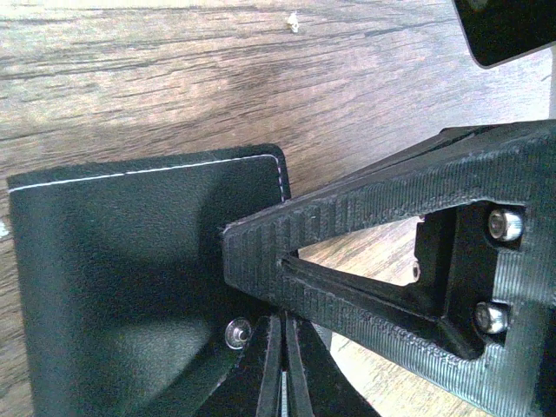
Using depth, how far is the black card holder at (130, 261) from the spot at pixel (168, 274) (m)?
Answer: Close to 0.01 meters.
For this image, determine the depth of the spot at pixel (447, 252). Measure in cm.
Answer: Estimated at 10 centimeters.
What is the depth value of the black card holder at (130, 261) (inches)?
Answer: About 3 inches from the camera.
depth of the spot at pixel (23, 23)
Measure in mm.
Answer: I'd say 83 millimeters.
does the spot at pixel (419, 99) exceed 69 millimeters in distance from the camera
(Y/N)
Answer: Y
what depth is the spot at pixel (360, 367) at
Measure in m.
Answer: The spot at pixel (360, 367) sits about 0.15 meters away.
